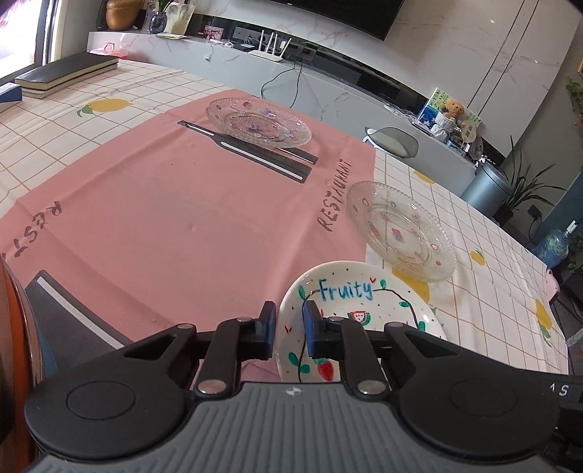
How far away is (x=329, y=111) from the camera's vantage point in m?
1.447

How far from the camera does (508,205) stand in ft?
4.857

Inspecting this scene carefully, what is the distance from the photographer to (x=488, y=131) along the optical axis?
1.403 metres

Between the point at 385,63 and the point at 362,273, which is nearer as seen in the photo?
the point at 362,273

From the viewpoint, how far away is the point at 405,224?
31.1 centimetres

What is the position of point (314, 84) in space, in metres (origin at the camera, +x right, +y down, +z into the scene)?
(0.127, -0.901, 1.363)

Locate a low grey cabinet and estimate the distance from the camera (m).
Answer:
(328,84), 1.344 m

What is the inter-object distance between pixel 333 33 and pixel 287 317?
70.94 inches

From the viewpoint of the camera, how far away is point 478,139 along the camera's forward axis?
1.444m

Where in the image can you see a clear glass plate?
(401, 229)

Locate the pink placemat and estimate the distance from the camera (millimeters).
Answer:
[175, 218], 197 millimeters

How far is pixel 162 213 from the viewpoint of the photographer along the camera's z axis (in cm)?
19.5

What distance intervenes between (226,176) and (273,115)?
189 millimetres

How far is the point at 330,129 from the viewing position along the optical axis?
44.9cm

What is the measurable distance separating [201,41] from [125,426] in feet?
6.411

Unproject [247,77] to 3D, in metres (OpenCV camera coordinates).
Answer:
(-0.272, -0.997, 1.410)

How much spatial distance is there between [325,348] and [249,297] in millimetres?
84

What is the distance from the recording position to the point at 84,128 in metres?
0.231

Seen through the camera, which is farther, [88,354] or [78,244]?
[78,244]

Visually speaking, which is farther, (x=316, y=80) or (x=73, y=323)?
(x=316, y=80)
